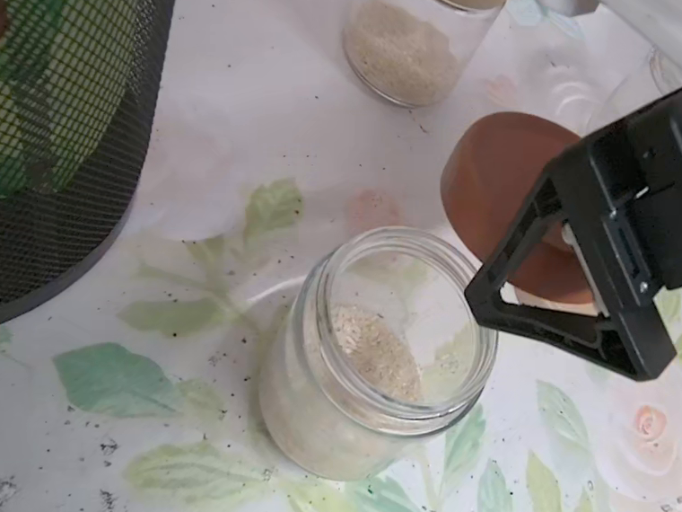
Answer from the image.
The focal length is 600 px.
Pixel column 210, row 283 sits thirty-three centimetres from the camera.
Of pixel column 584, row 203 and pixel column 572, row 394, the one farther from the camera is pixel column 572, row 394.
Between pixel column 291, row 225 and pixel column 130, row 480, the one more in the foreground is pixel column 130, row 480.
